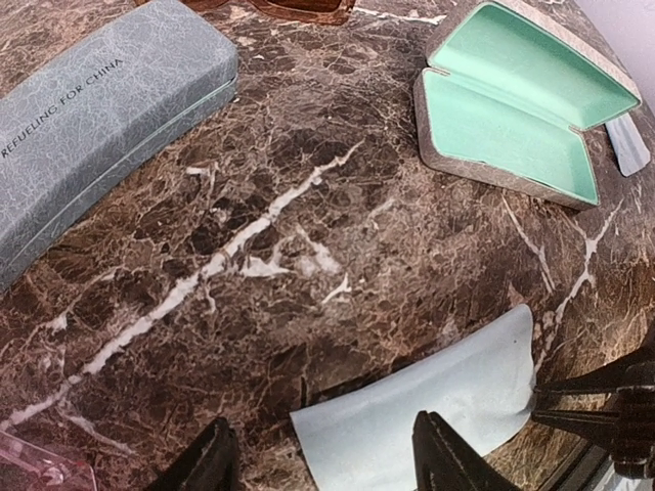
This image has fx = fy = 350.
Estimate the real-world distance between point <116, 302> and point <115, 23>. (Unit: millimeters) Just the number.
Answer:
133
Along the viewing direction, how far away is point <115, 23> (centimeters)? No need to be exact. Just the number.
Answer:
13
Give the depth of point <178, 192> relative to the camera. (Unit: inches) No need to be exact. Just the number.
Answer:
6
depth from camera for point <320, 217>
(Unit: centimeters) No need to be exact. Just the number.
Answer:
16
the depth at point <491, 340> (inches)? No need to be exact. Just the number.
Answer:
6
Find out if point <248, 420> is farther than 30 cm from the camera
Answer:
No
